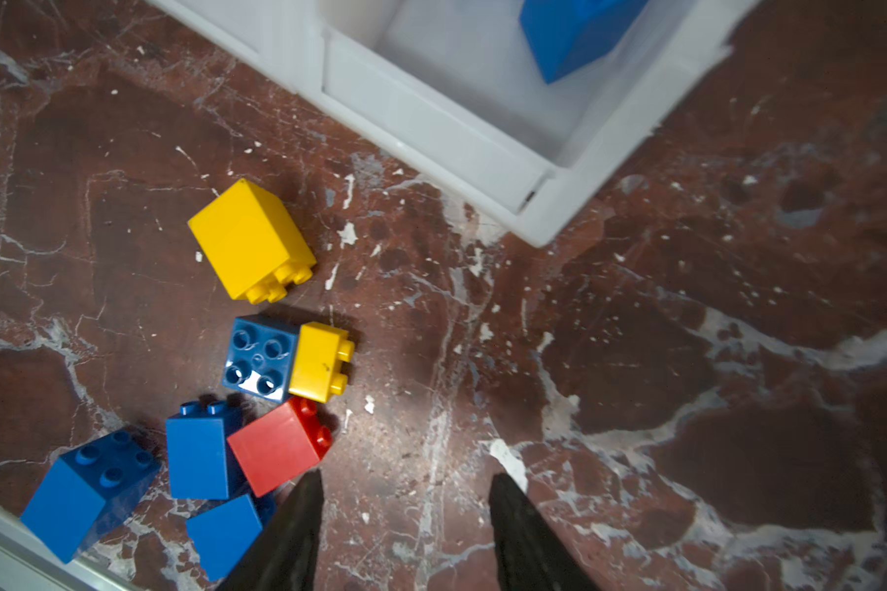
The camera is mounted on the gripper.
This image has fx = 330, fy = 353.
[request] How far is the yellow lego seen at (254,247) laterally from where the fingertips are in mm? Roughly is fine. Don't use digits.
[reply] Sixty-five millimetres left
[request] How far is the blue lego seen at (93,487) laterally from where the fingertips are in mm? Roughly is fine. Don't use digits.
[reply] One hundred forty-seven millimetres left
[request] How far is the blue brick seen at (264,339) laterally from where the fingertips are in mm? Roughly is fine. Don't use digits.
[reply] Sixty-seven millimetres left
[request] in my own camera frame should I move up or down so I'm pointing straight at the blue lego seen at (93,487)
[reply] Down
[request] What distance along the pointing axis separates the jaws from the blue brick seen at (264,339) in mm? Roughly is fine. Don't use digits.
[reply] Sixty-nine millimetres
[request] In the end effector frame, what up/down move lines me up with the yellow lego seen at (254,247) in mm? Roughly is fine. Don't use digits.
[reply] Forty-two millimetres up
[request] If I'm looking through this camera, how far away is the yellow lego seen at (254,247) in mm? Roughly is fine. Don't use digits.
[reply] One hundred forty-three millimetres
